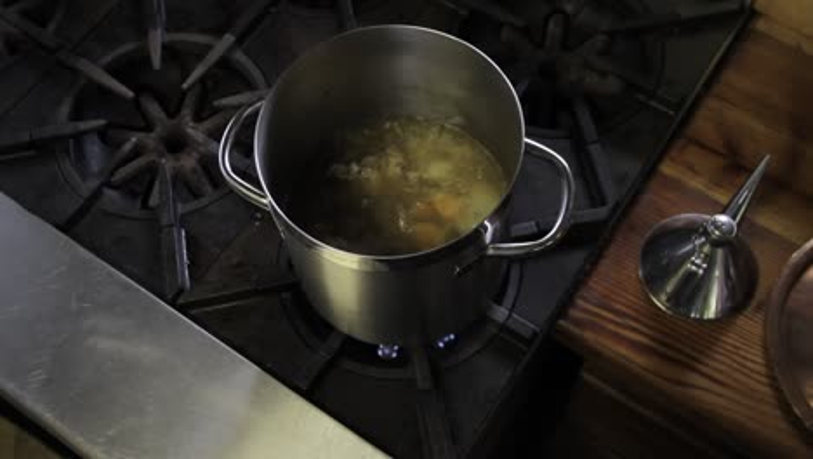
[request] Verify: width of the pot handle at pixel (560,218) > 14 centimeters?
(a) Yes
(b) No
[reply] b
[request] 35 centimeters of clearance, enough for the pot rim?
(a) Yes
(b) No
[reply] a
[request] Estimate the metal funnel's real width, not how big it looks in the image.
(a) 47 centimeters
(b) 10 centimeters
(c) 5 centimeters
(d) 22 centimeters
[reply] b
[request] Report the depth value at the metal funnel.
(a) 245 centimeters
(b) 55 centimeters
(c) 116 centimeters
[reply] c
